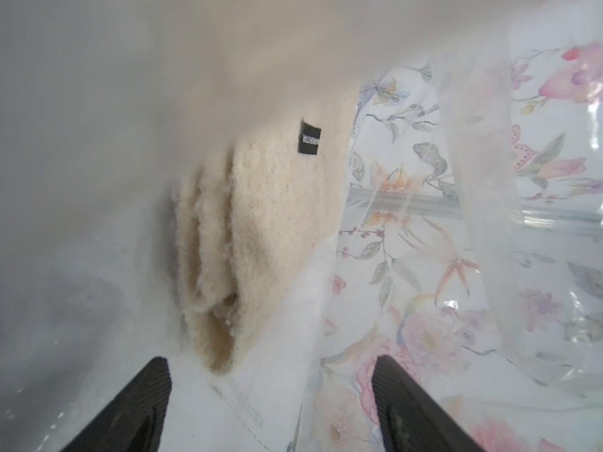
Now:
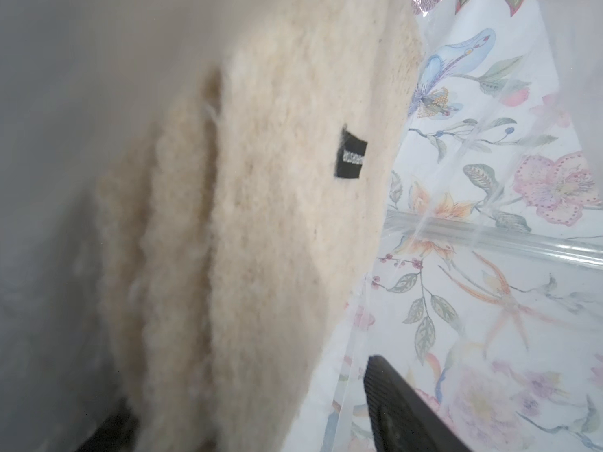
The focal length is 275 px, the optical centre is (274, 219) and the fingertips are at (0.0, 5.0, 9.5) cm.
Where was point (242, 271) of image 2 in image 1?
[247, 201]
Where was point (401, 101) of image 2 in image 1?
[350, 94]
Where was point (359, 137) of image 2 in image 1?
[314, 125]
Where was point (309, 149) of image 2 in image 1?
[280, 134]
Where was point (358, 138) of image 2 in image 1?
[313, 126]
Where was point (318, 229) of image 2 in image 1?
[289, 185]
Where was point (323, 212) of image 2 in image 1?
[291, 174]
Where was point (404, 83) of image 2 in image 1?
[351, 82]
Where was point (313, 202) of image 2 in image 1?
[284, 167]
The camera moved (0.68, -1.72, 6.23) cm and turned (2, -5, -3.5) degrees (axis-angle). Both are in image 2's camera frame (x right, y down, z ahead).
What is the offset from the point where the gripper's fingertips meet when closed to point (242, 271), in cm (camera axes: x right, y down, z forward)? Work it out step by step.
Match in image 1: (247, 201)
Lens distortion: small, but non-square pixels can throw off triangulation
Depth by eye ~ 7.7 cm
Right of the camera = (x - centre x) * depth / focal length = (242 - 274) * 7.7 / 275 = -0.9 cm
Down from the camera = (y - centre y) * depth / focal length = (271 - 219) * 7.7 / 275 = 1.5 cm
From the fingertips = (right, down, depth) - fingertips = (-0.9, 1.5, 7.7) - (0.0, 5.0, 9.5) = (-0.9, -3.5, -1.8) cm
Between the fingers? no
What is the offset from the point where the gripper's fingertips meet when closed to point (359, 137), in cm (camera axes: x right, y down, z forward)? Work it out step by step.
Match in image 1: (314, 125)
Lens distortion: small
Corrected for the turn = (314, 125) rotated by (-2, 5, 3.5) degrees = (344, 137)
Disparity in x = 344 - 359 = -15 px
Pixels from centre = 344 - 274 = 70 px
Depth = (focal length * move right - pixels from centre * move ahead) / disparity = (275 * 0.68 - 70 * 6.23) / (-15) = (187 - 436.1) / (-15) = -249.1 / (-15) = 16.6 cm
Right of the camera ~ 5.2 cm
Down from the camera ~ -4.6 cm
From the fingertips = (right, down, depth) - fingertips = (5.2, -4.6, 16.6) - (0.0, 5.0, 9.5) = (5.2, -9.6, 7.1) cm
Between the fingers? no
